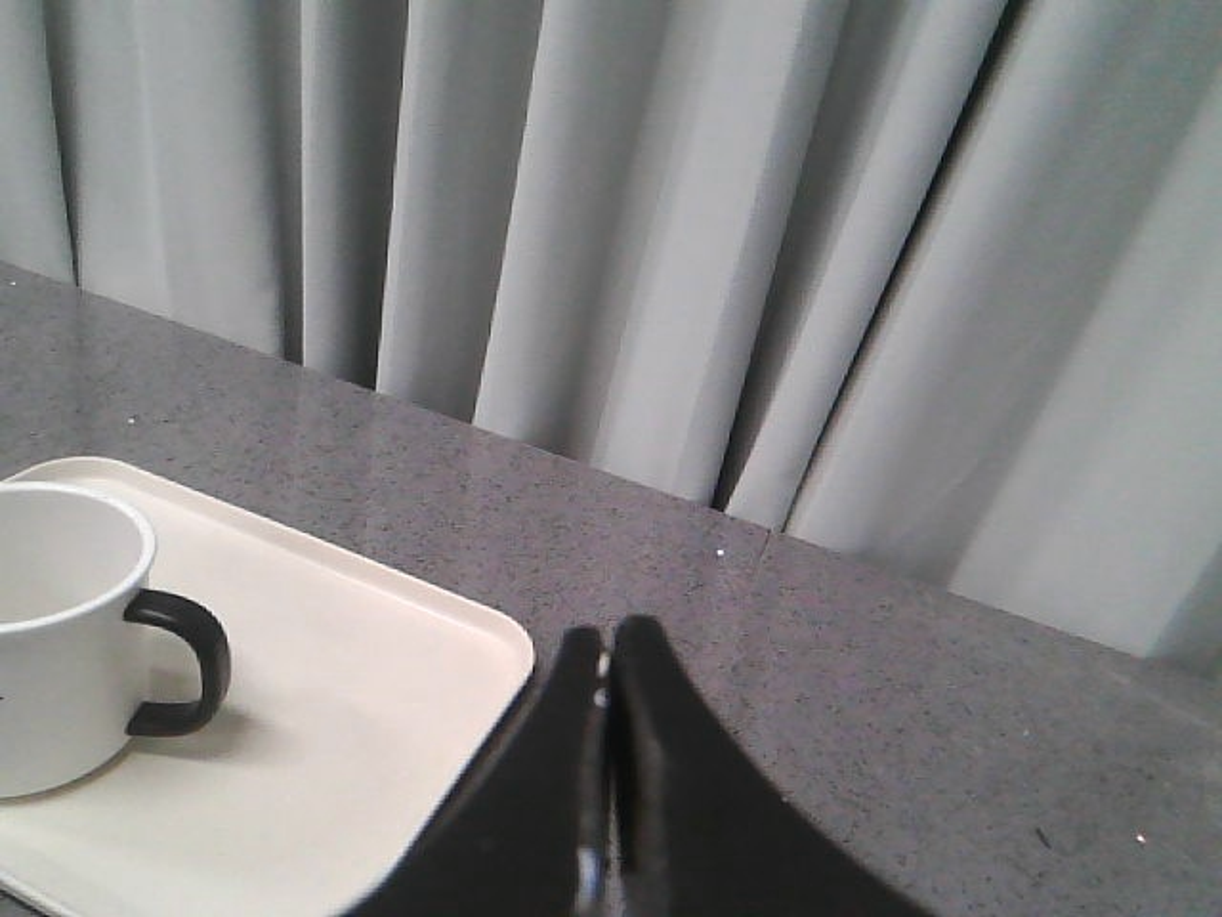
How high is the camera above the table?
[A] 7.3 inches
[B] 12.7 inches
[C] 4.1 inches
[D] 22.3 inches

B

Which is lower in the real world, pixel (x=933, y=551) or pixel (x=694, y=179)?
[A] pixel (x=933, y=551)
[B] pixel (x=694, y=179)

A

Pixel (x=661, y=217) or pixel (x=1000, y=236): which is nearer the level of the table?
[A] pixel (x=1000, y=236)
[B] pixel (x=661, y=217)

B

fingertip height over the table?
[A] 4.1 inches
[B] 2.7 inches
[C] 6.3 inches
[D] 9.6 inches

D

